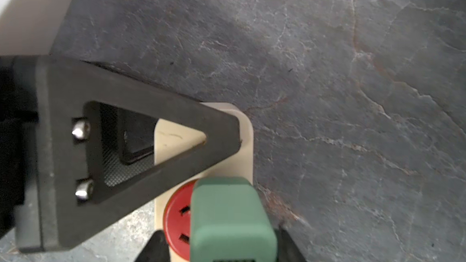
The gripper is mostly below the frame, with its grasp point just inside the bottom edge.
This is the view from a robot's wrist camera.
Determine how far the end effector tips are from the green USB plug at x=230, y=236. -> 1.8 centimeters.
